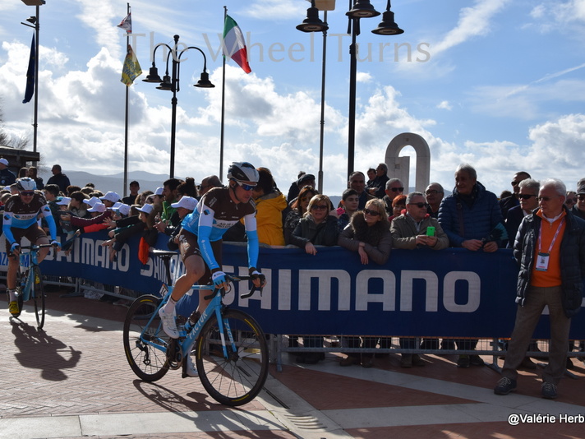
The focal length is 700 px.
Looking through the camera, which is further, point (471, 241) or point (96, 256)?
point (96, 256)

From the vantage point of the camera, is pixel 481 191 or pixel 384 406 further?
pixel 481 191

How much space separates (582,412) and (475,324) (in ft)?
5.71

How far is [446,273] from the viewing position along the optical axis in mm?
7900

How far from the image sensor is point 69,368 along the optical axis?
744cm

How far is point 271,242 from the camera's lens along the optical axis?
27.6 feet

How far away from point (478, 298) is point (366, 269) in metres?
1.30

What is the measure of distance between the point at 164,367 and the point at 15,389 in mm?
1381

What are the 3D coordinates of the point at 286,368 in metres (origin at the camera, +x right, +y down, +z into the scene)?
(-0.07, 1.65, 7.77)

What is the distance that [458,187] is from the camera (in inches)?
315

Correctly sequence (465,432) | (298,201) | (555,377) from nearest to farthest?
(465,432)
(555,377)
(298,201)

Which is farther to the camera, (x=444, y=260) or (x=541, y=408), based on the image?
(x=444, y=260)

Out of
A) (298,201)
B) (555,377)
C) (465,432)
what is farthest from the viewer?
(298,201)

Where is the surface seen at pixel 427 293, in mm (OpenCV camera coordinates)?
(1520, 827, 7905)

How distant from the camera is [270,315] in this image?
314 inches

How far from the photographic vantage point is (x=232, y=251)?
8.16m

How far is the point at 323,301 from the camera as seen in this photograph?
791 cm

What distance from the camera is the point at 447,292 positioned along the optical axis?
25.9 feet

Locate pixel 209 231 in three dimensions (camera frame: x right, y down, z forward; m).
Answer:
(-0.75, 0.11, 6.33)

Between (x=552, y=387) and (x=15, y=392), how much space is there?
508 cm

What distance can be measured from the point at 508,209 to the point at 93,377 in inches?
220

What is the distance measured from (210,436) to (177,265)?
3.58 meters

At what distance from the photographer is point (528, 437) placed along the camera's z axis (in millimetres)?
5582
